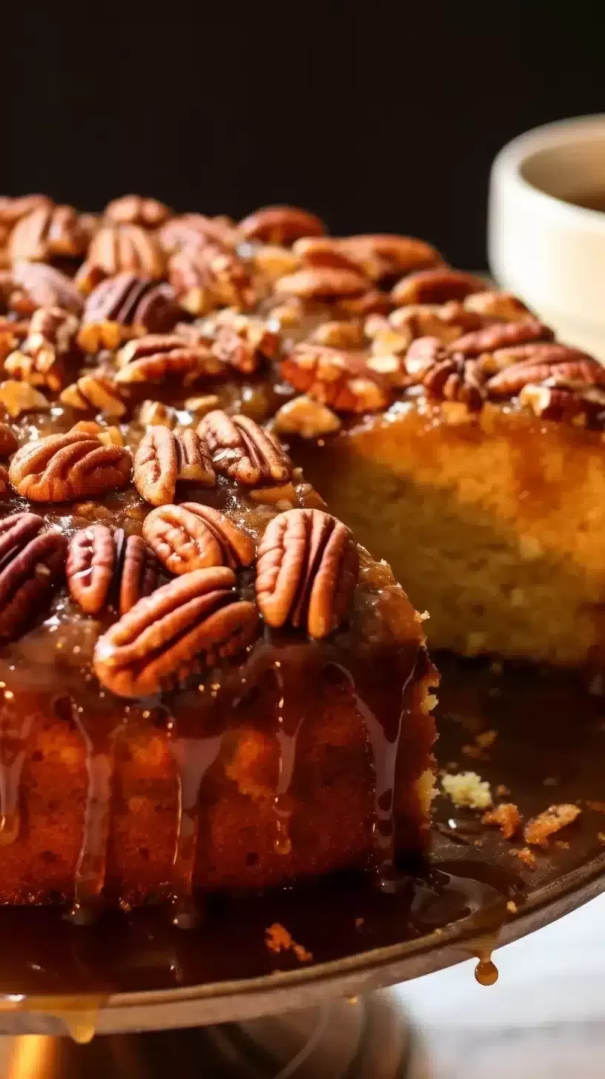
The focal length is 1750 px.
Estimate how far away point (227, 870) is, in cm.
32.9
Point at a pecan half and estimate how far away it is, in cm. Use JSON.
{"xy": [175, 633], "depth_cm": 30.8}
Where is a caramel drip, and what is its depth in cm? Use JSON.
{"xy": [382, 752], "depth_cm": 32.6}
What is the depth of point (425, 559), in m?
0.430
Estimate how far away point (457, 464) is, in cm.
41.4
